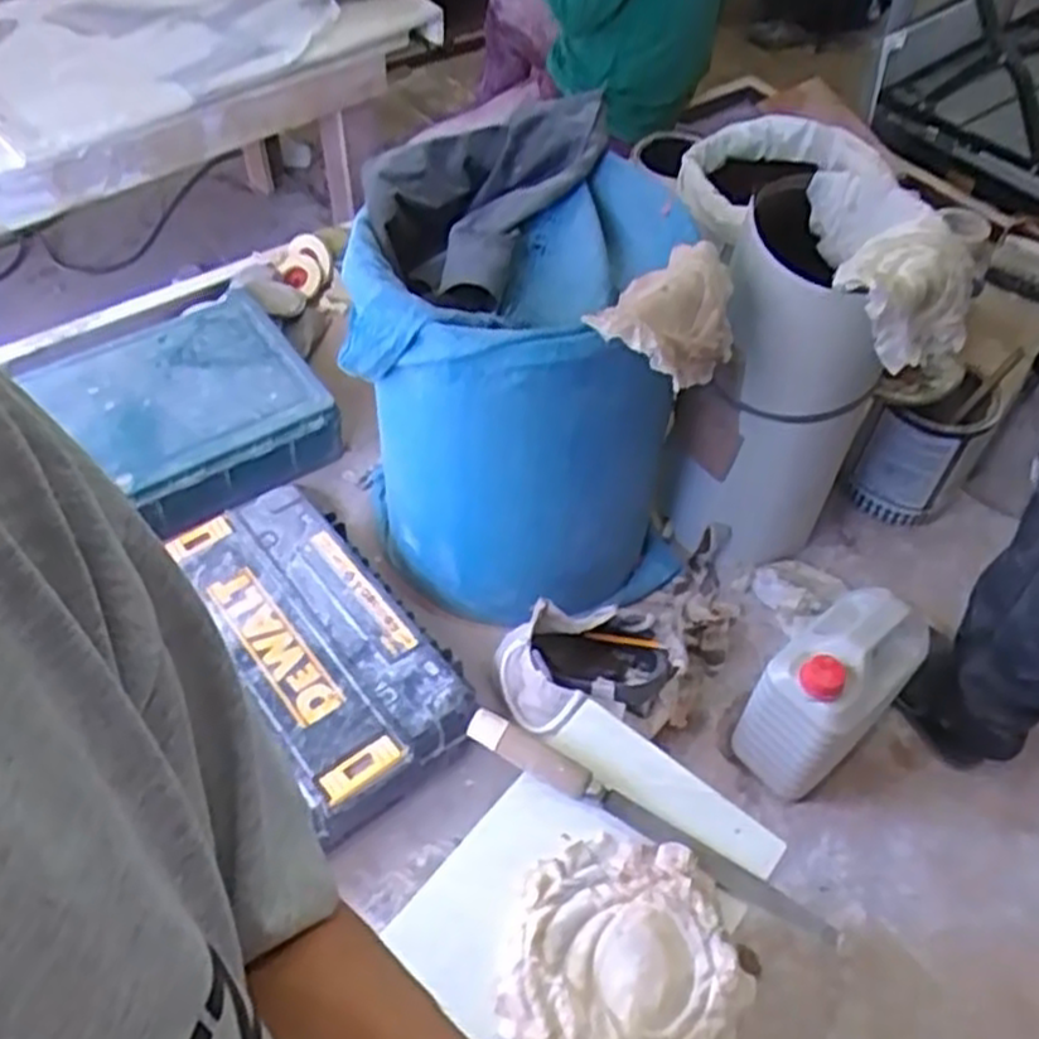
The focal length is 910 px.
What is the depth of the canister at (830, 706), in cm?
103.6
